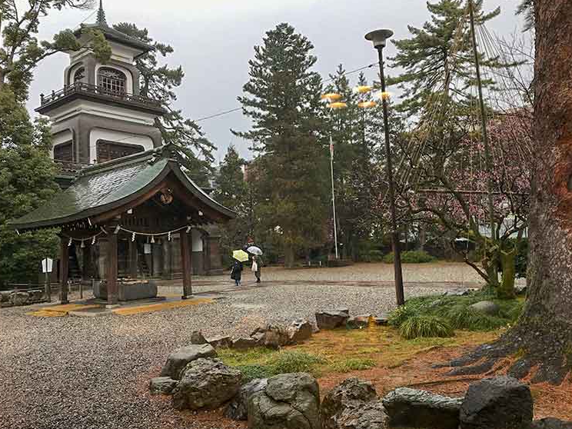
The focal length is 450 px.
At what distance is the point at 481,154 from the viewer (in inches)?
479

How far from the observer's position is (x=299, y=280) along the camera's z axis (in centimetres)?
2036

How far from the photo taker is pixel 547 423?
3.10m

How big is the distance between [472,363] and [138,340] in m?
5.53

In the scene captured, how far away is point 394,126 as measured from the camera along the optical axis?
1083 inches

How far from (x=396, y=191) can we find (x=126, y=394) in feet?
23.3

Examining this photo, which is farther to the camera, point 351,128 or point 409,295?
point 351,128

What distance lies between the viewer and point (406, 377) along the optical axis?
186 inches

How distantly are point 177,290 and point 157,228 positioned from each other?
5.38m

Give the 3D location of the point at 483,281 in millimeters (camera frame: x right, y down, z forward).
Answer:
(6887, 2349, 15715)

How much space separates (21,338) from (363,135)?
1151 inches

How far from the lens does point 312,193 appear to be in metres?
29.4

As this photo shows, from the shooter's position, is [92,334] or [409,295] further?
[409,295]

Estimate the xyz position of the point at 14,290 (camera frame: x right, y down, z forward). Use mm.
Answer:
(-8555, 2414, 14154)

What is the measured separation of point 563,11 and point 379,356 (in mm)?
4362

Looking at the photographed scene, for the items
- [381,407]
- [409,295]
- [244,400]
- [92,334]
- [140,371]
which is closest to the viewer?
[381,407]

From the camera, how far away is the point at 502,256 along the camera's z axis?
8200mm

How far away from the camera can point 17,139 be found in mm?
16970

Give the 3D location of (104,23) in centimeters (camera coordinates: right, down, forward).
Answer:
(-1157, -1216, 2859)

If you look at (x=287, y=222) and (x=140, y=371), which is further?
(x=287, y=222)

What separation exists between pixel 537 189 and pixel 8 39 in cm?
2077

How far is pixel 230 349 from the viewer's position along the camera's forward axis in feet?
21.8

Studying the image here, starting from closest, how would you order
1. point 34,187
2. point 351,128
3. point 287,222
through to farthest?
point 34,187, point 287,222, point 351,128
